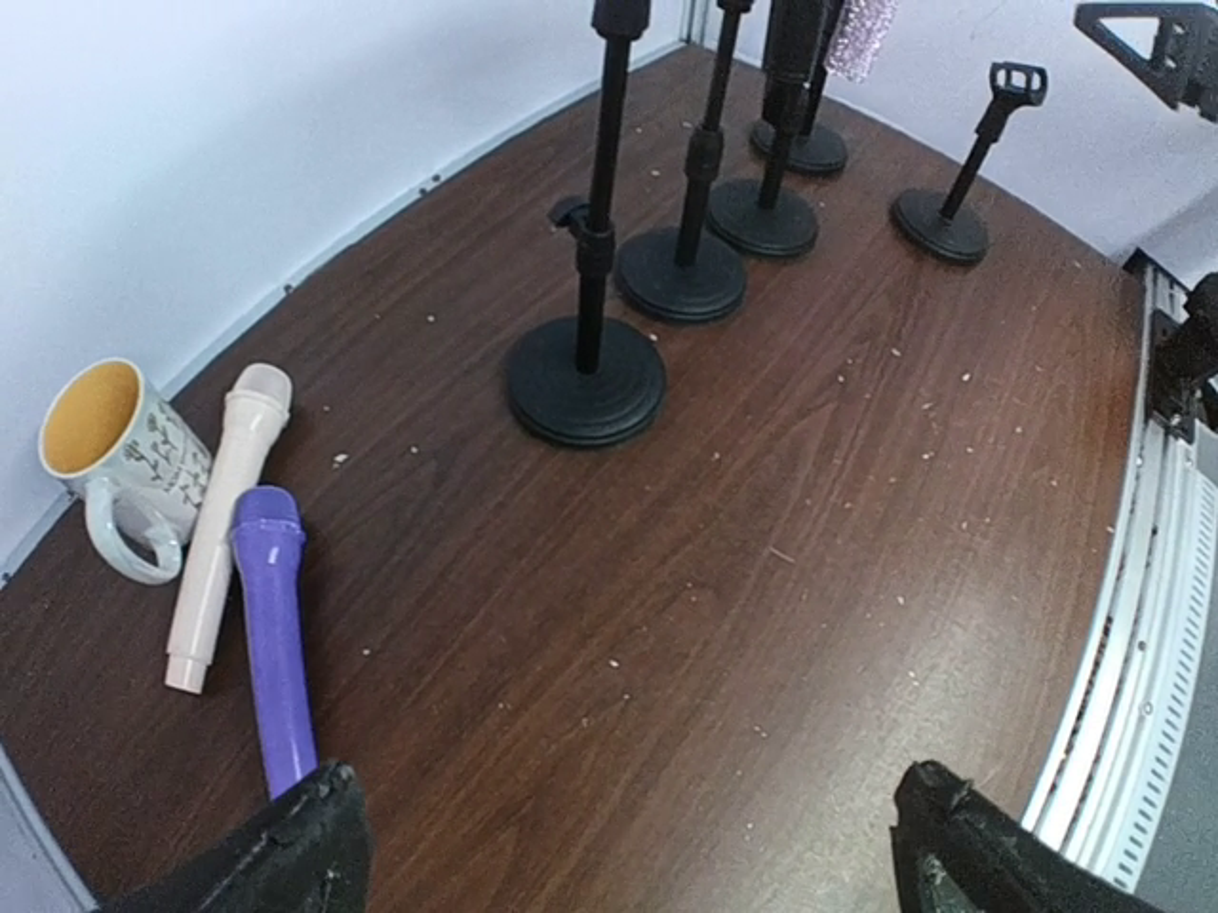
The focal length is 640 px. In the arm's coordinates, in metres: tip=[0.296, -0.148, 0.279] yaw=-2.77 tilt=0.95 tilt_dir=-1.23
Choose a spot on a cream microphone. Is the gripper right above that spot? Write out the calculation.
Cream microphone: at (259, 398)
Spot straight below the gripper: (606, 809)
Offset right in the image ≈ -0.249 m
Offset up in the image ≈ 0.240 m
Image right, in the arm's axes = (cos(yaw), sin(yaw)) = (cos(-2.77), sin(-2.77)) = (-0.932, -0.363)
Image up, in the arm's axes = (-sin(yaw), cos(yaw)) = (0.363, -0.932)
Move = offset right × image right + offset up × image up = -0.249 × (-0.932, -0.363) + 0.240 × (0.363, -0.932) = (0.319, -0.133) m
Goal = tip + move = (0.296, -0.148) + (0.319, -0.133) = (0.615, -0.281) m
Distance to move = √(0.319² + (-0.133)²) = 0.346 m
Lined up (within 0.02 m)? 0.346 ≥ 0.02, so no
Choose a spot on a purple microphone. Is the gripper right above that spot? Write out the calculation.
Purple microphone: at (269, 533)
Spot straight below the gripper: (606, 809)
Offset right in the image ≈ -0.210 m
Offset up in the image ≈ 0.141 m
Image right, in the arm's axes = (cos(yaw), sin(yaw)) = (cos(-2.77), sin(-2.77)) = (-0.932, -0.363)
Image up, in the arm's axes = (-sin(yaw), cos(yaw)) = (0.363, -0.932)
Move = offset right × image right + offset up × image up = -0.210 × (-0.932, -0.363) + 0.141 × (0.363, -0.932) = (0.247, -0.055) m
Goal = tip + move = (0.296, -0.148) + (0.247, -0.055) = (0.543, -0.203) m
Distance to move = √(0.247² + (-0.055)²) = 0.253 m
Lined up (within 0.02 m)? 0.253 ≥ 0.02, so no
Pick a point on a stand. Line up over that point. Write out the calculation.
Stand: at (585, 375)
Spot straight below the gripper: (606, 809)
Offset right in the image ≈ -0.022 m
Offset up in the image ≈ 0.282 m
Image right, in the arm's axes = (cos(yaw), sin(yaw)) = (cos(-2.77), sin(-2.77)) = (-0.932, -0.363)
Image up, in the arm's axes = (-sin(yaw), cos(yaw)) = (0.363, -0.932)
Move = offset right × image right + offset up × image up = -0.022 × (-0.932, -0.363) + 0.282 × (0.363, -0.932) = (0.123, -0.255) m
Goal = tip + move = (0.296, -0.148) + (0.123, -0.255) = (0.419, -0.403) m
Distance to move = √(0.123² + (-0.255)²) = 0.283 m
Lined up already (within 0.02 m)? 0.283 ≥ 0.02, so no
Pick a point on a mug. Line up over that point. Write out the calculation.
Mug: at (145, 470)
Spot straight below the gripper: (606, 809)
Offset right in the image ≈ -0.286 m
Offset up in the image ≈ 0.155 m
Image right, in the arm's axes = (cos(yaw), sin(yaw)) = (cos(-2.77), sin(-2.77)) = (-0.932, -0.363)
Image up, in the arm's axes = (-sin(yaw), cos(yaw)) = (0.363, -0.932)
Move = offset right × image right + offset up × image up = -0.286 × (-0.932, -0.363) + 0.155 × (0.363, -0.932) = (0.323, -0.041) m
Goal = tip + move = (0.296, -0.148) + (0.323, -0.041) = (0.619, -0.189) m
Distance to move = √(0.323² + (-0.041)²) = 0.326 m
Lined up already (within 0.02 m)? 0.326 ≥ 0.02, so no
